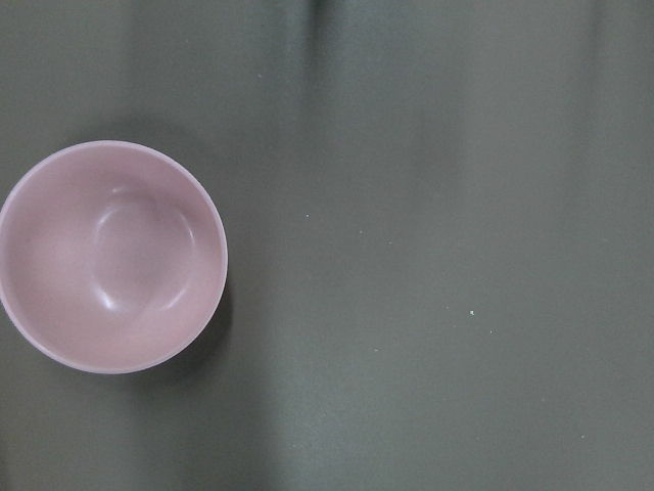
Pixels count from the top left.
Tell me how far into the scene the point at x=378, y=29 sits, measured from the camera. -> It's 32.8 cm away.
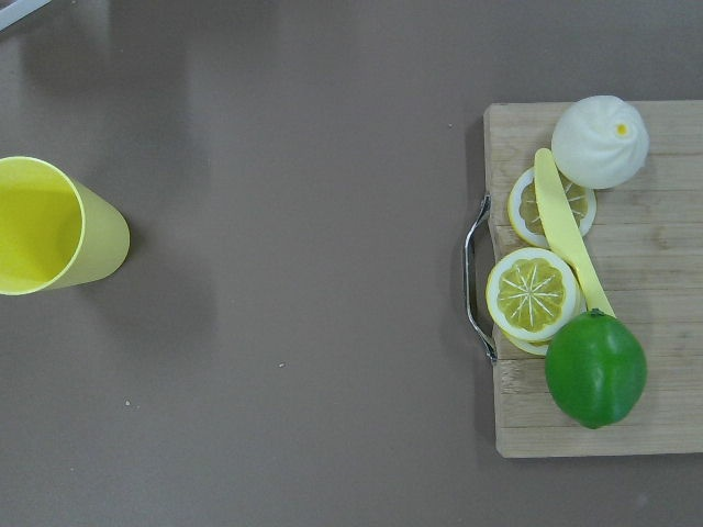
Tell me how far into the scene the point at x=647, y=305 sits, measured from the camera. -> It's 34.3 cm away.
